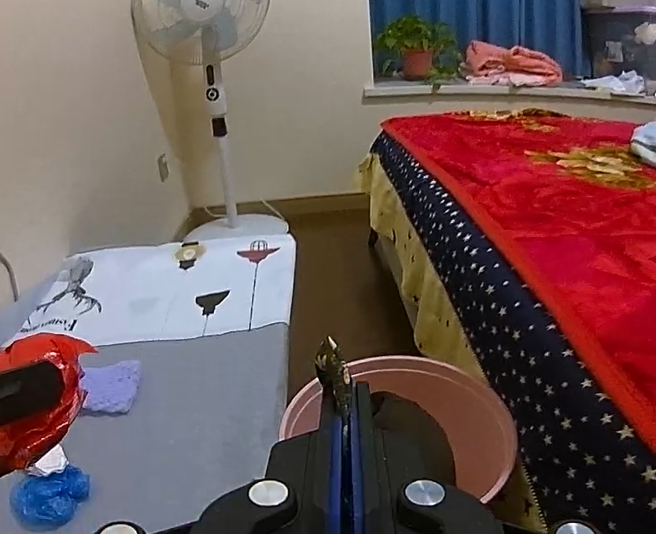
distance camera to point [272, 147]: 187.8 cm
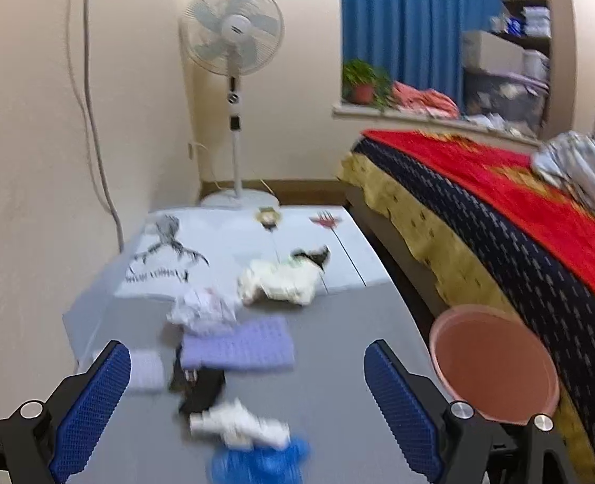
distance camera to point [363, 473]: 26.3 cm
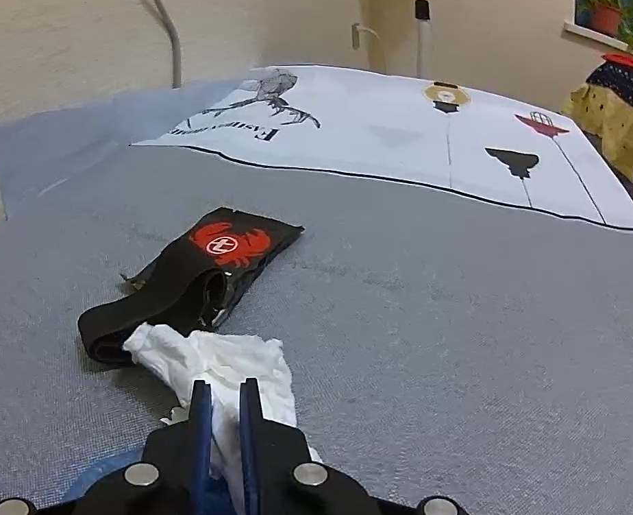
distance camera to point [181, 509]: 6.1 cm
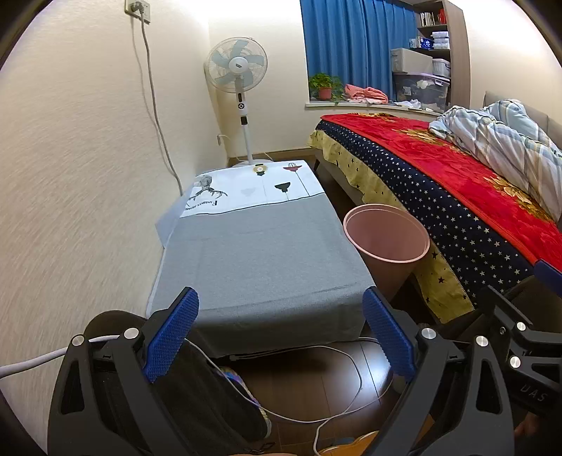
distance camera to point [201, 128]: 104.4 cm
